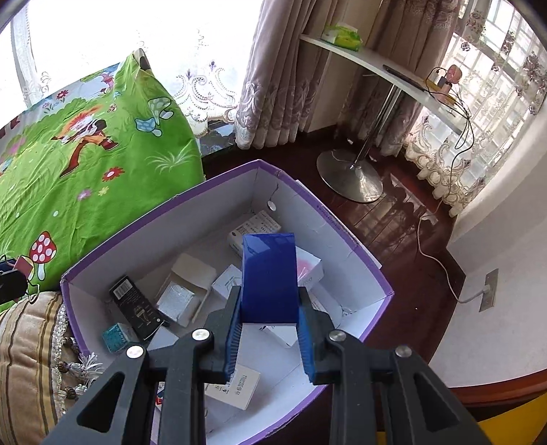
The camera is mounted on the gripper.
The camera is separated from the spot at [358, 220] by 1097mm.
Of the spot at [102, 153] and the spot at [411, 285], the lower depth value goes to the spot at [102, 153].
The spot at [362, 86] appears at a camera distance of 1168mm.
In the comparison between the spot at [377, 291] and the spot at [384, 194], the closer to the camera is the spot at [377, 291].
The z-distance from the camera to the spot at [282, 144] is 1145mm.
